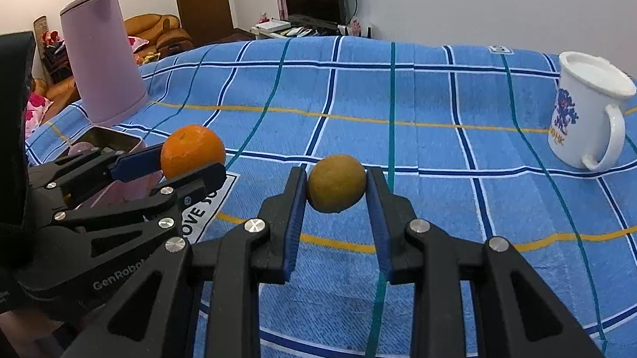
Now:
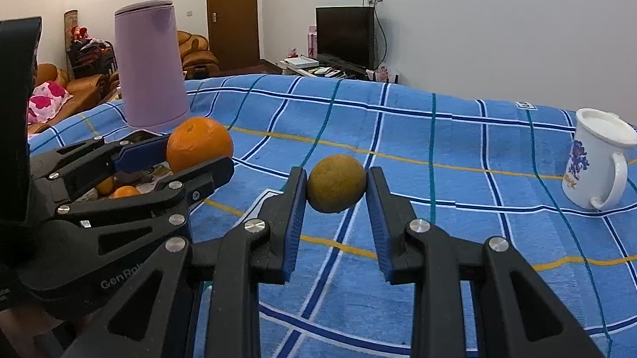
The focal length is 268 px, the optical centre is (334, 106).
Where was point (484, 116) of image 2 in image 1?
[452, 63]
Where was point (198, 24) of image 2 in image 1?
[167, 3]
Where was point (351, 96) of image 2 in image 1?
[302, 55]
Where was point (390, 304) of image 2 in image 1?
[335, 299]
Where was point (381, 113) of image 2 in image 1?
[334, 70]
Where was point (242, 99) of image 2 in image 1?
[192, 74]
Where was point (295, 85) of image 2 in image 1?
[244, 51]
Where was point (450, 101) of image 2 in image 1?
[413, 50]
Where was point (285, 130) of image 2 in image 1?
[234, 101]
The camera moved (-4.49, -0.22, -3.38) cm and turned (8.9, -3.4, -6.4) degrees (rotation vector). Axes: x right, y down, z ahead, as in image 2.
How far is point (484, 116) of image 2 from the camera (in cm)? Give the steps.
Same point in image 1: (452, 63)
Lens distortion: too large to triangulate
Depth ~ 33.6 cm
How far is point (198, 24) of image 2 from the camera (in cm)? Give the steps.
Same point in image 1: (167, 3)
Lens distortion: too large to triangulate
Depth ~ 384.3 cm
